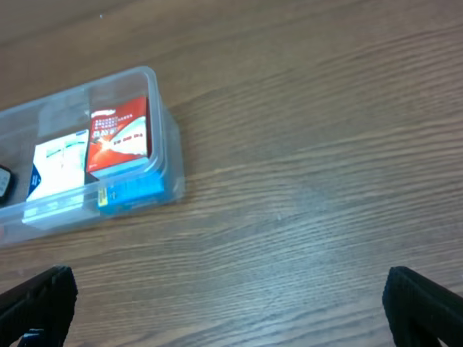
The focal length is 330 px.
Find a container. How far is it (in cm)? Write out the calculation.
Location: (2, 136)
Opposite edges: (20, 105), (56, 232)
Span in the image = √((56 - 20)² + (232 - 105)²) = 132 px
Actual span ≈ 15.8 cm
Depth = focal length × actual span / span in the image = 330 × 15.8 / 132 = 39.5 cm
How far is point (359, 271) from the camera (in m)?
0.302
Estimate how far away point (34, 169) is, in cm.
40.6
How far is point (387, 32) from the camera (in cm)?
40.9
